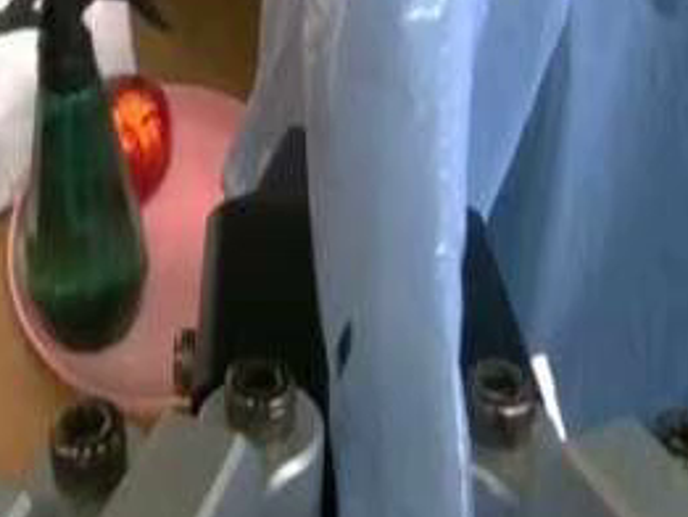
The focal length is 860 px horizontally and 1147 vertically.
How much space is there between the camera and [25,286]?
1.784 ft

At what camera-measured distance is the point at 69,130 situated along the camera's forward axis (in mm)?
470

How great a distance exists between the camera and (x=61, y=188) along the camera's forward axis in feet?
1.601

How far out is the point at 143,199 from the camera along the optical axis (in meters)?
0.588

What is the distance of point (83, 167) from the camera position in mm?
487

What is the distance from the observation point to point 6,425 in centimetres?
53.0

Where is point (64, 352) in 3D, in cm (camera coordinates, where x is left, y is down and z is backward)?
(18.1, 4.5, -54.4)

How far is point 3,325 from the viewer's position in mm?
562

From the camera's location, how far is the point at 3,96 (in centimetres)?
54.6

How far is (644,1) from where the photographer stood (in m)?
0.213
